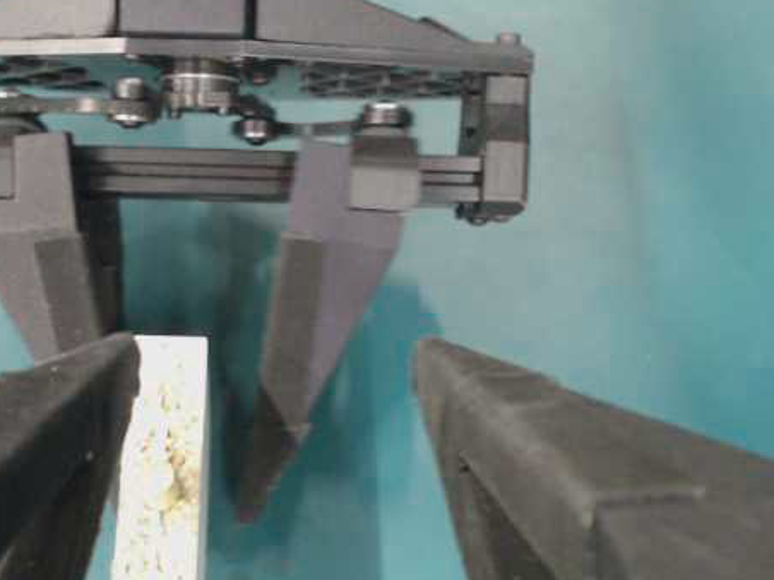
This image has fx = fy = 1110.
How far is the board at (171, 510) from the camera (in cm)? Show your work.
Real size ≈ 1.7 cm
Edges: (116, 508), (202, 512)
Size in pixels = √((202 − 116)² + (512 − 508)²) = 86 px
Distance from the camera = focal length × real size ÷ size in pixels = 1110 × 1.7 ÷ 86 = 21.9 cm
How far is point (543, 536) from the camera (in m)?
0.10
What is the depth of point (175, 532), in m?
0.21
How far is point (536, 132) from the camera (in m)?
0.34
